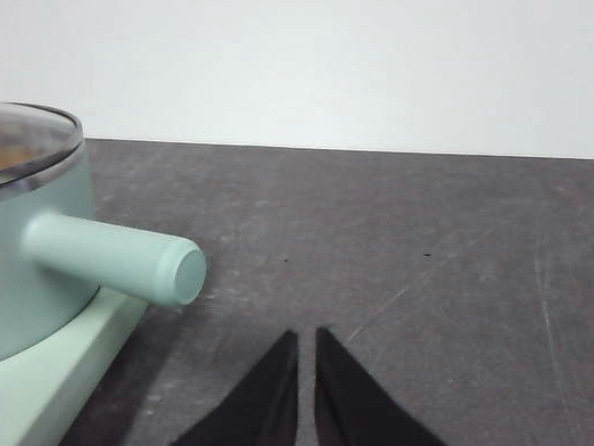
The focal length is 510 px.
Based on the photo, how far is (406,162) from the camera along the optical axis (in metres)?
0.688

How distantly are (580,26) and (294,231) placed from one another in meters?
0.455

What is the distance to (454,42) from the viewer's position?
25.94 inches

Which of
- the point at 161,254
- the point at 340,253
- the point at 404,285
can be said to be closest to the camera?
the point at 161,254

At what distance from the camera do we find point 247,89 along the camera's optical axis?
28.11 inches

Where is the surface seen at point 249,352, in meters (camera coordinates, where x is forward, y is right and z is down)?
(0.343, -0.031, 0.086)

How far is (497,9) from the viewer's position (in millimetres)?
636

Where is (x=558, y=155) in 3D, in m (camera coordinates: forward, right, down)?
(0.704, 0.359, -0.093)

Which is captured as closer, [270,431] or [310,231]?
[270,431]

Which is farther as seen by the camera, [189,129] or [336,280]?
[189,129]

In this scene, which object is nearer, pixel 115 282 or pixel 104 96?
pixel 115 282

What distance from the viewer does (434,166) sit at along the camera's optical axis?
0.670 metres

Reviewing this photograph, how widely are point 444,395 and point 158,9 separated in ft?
1.975

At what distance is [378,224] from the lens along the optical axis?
0.517m

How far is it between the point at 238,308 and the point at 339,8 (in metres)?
0.445

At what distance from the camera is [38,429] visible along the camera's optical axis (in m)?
0.225

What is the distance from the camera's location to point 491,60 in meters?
0.662

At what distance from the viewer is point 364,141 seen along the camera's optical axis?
72.7cm

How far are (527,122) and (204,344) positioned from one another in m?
0.550

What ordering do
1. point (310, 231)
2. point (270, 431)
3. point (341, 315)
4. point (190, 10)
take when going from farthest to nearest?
1. point (190, 10)
2. point (310, 231)
3. point (341, 315)
4. point (270, 431)

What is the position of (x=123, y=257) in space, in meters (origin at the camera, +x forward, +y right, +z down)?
(0.221, -0.074, 0.015)

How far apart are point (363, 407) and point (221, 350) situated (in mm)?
272

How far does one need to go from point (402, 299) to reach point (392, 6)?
419 millimetres
